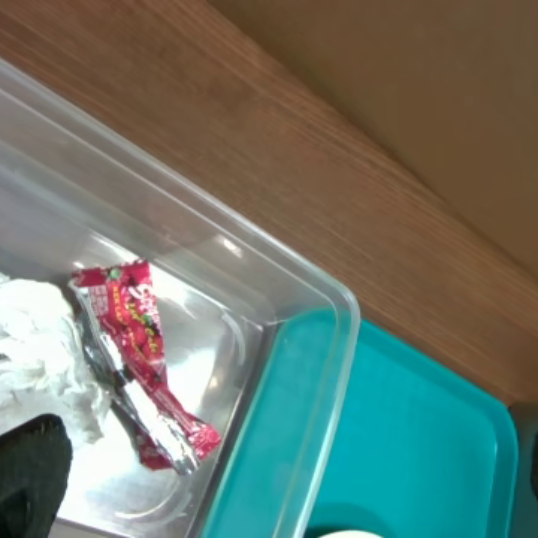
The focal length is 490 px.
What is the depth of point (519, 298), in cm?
58.0
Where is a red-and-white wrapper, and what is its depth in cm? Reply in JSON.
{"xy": [177, 438], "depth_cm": 28.1}
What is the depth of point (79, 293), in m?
0.282
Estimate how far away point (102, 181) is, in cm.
27.5
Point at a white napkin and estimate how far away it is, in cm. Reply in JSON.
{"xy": [11, 322], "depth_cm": 26.9}
